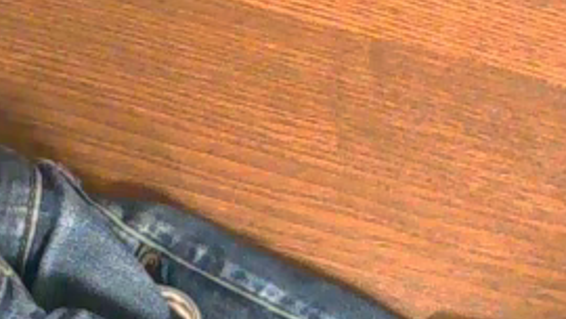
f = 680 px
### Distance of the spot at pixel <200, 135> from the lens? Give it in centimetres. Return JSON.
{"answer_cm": 30.4}

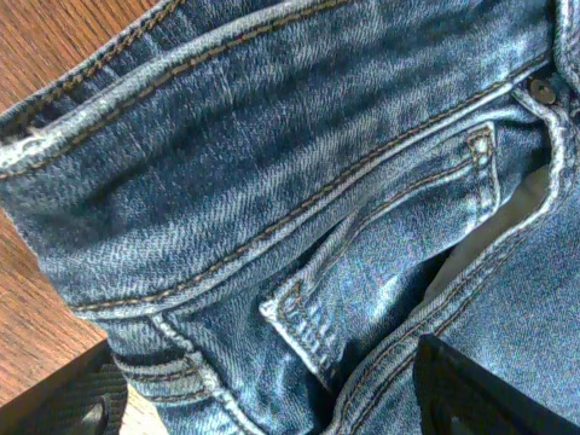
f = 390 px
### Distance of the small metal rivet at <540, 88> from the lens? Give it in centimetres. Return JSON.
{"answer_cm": 11.0}

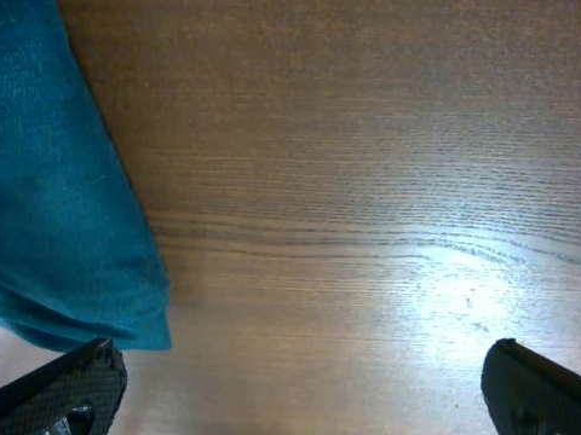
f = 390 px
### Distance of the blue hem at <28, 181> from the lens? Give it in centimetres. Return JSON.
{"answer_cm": 21.1}

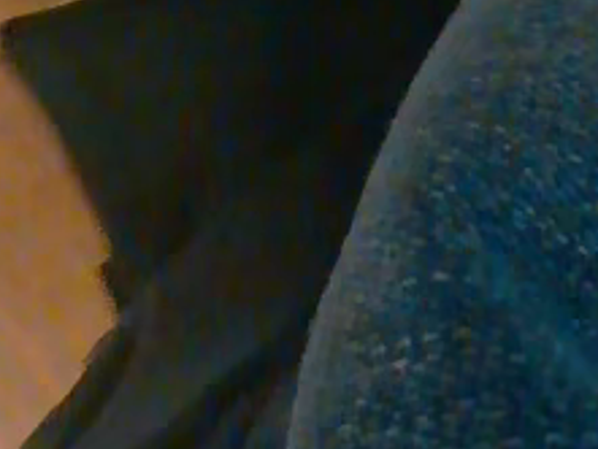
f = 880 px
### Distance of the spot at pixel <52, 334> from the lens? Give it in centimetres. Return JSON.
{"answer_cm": 34.6}

